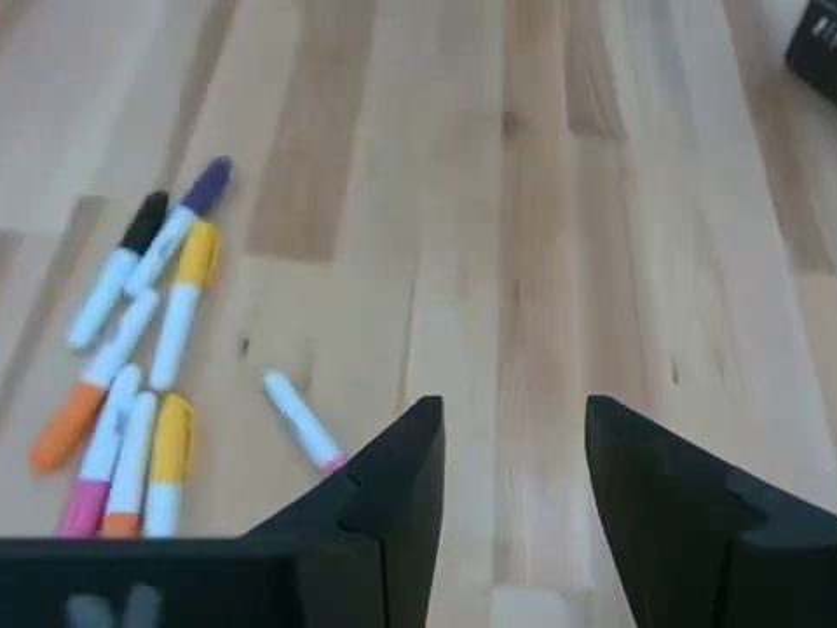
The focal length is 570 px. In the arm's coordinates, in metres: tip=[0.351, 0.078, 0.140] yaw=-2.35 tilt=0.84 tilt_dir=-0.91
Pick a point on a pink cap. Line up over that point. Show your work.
Pink cap: at (81, 522)
Spot straight below the gripper: (435, 521)
Gap right in the image ≈ -0.139 m
Gap up in the image ≈ -0.005 m
Image right, in the arm's axes = (cos(yaw), sin(yaw)) = (cos(-2.35), sin(-2.35)) = (-0.703, -0.711)
Image up, in the arm's axes = (-sin(yaw), cos(yaw)) = (0.711, -0.703)
Move = gap right × image right + gap up × image up = -0.139 × (-0.703, -0.711) + (-0.005) × (0.711, -0.703) = (0.094, 0.102) m
Target = tip + move = (0.351, 0.078) + (0.094, 0.102) = (0.445, 0.180) m
Distance to move = √(0.094² + 0.102²) = 0.139 m
Lined up before the move (within 0.02 m)? 0.139 ≥ 0.02, so no
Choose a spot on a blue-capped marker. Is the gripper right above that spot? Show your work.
Blue-capped marker: at (204, 194)
Spot straight below the gripper: (435, 521)
Gap right in the image ≈ -0.124 m
Gap up in the image ≈ 0.156 m
Image right, in the arm's axes = (cos(yaw), sin(yaw)) = (cos(-2.35), sin(-2.35)) = (-0.703, -0.711)
Image up, in the arm's axes = (-sin(yaw), cos(yaw)) = (0.711, -0.703)
Move = gap right × image right + gap up × image up = -0.124 × (-0.703, -0.711) + 0.156 × (0.711, -0.703) = (0.198, -0.022) m
Target = tip + move = (0.351, 0.078) + (0.198, -0.022) = (0.549, 0.056) m
Distance to move = √(0.198² + (-0.022)²) = 0.199 m
Lined up (within 0.02 m)? 0.199 ≥ 0.02, so no
